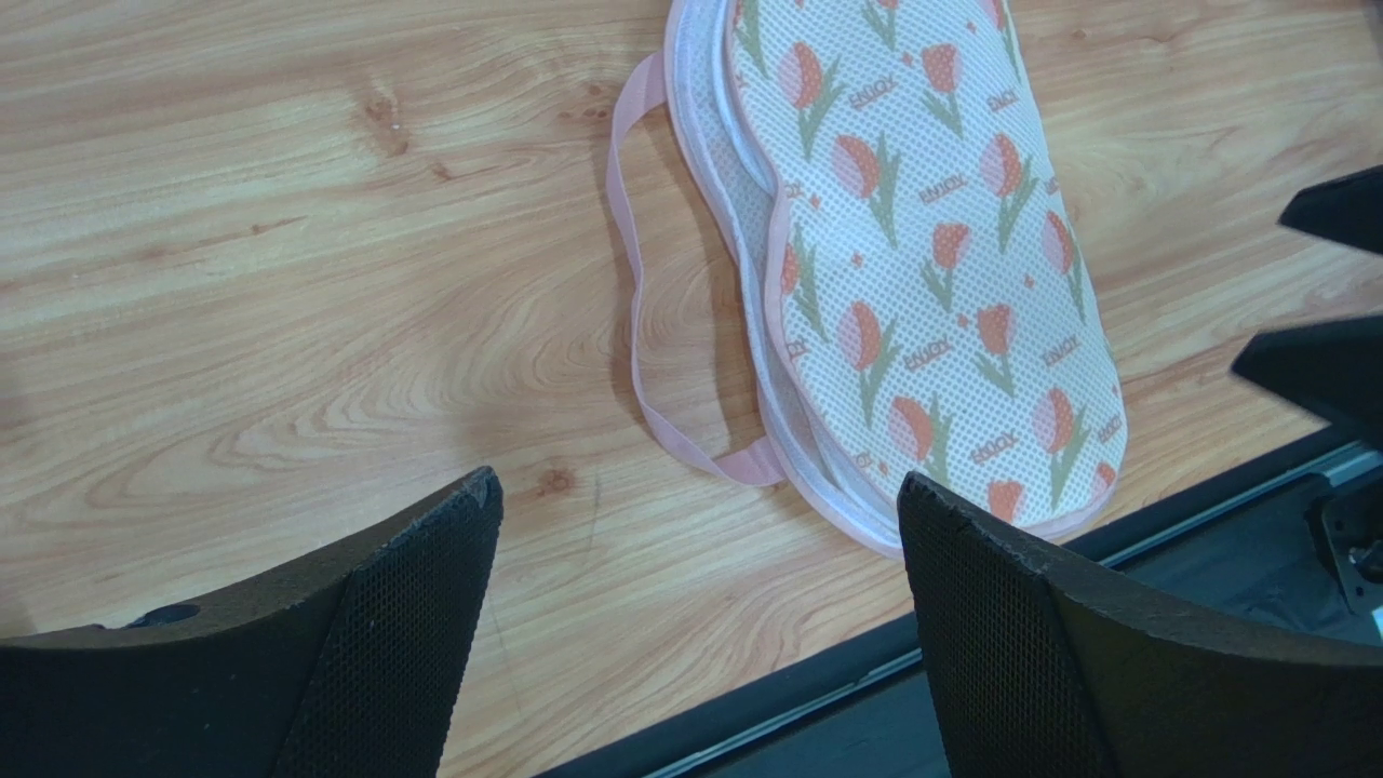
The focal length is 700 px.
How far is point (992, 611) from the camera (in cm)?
10.0
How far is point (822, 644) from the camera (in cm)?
33.1
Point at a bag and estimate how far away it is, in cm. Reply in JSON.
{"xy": [857, 122], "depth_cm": 31.2}
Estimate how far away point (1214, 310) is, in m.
0.40
